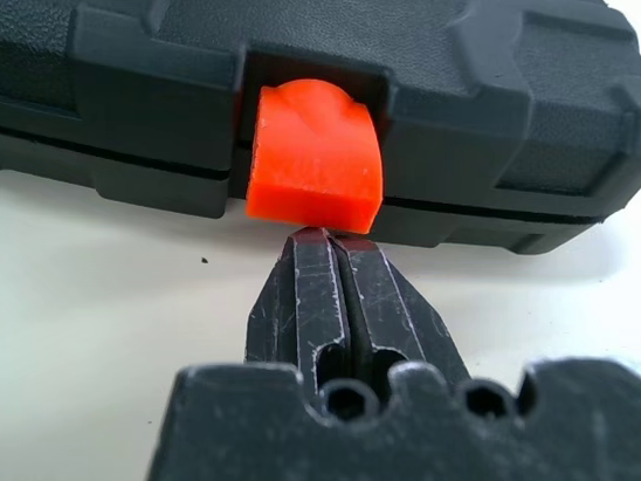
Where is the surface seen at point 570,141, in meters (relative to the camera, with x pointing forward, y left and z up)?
(0.122, -0.065, 0.026)

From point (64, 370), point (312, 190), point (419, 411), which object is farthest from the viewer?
point (64, 370)

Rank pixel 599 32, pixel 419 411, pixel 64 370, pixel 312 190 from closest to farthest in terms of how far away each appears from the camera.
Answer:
pixel 419 411 < pixel 312 190 < pixel 64 370 < pixel 599 32

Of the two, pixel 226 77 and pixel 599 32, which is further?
pixel 599 32

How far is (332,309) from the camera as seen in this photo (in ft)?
0.225

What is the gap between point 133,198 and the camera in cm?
13.8

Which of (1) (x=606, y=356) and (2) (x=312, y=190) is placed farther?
(1) (x=606, y=356)

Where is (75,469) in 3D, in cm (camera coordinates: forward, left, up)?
(10.5, 5.7, -5.4)

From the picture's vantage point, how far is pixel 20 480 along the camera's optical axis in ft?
0.332

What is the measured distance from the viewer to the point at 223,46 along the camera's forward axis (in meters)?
0.102

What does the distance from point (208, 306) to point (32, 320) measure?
0.047 meters

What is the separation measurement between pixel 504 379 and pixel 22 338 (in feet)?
0.453

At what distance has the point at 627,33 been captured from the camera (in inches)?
6.08

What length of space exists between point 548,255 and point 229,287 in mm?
119

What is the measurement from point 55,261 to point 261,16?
8.9 centimetres

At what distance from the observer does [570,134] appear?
12.2 cm

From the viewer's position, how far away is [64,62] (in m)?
0.097

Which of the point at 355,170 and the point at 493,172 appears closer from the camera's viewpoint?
the point at 355,170

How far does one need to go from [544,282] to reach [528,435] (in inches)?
5.53

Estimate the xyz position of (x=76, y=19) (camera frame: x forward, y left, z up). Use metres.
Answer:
(0.096, 0.053, 0.048)

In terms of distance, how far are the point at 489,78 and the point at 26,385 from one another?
140 mm

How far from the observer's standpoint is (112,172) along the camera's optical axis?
12.5 centimetres

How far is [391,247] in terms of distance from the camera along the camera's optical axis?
0.157 metres
